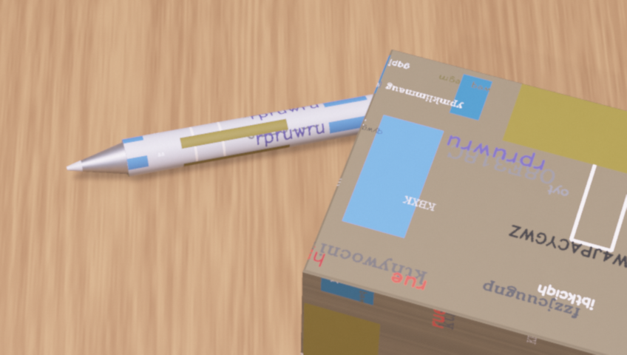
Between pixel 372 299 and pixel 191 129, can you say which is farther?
pixel 191 129

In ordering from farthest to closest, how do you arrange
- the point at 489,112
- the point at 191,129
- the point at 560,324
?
the point at 191,129, the point at 489,112, the point at 560,324

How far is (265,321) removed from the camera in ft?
2.582

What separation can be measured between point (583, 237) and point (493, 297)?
39 millimetres

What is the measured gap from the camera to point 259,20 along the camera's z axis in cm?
86.8

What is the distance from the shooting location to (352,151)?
2.485 ft

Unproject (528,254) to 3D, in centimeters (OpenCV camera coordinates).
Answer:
(7.0, 2.5, 73.3)

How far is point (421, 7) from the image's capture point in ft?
2.865

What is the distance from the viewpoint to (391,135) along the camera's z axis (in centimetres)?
76.1

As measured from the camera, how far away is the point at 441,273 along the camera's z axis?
72.9cm

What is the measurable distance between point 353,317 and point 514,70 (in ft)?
0.515

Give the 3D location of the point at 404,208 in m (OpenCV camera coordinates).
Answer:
(0.030, 0.010, 0.744)

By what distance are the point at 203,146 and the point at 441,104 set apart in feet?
0.317

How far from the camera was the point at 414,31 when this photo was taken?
2.842ft

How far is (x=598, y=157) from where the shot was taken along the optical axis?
29.81 inches

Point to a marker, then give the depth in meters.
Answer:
(230, 138), 0.818 meters

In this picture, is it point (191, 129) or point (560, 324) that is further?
point (191, 129)

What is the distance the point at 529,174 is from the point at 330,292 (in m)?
0.079
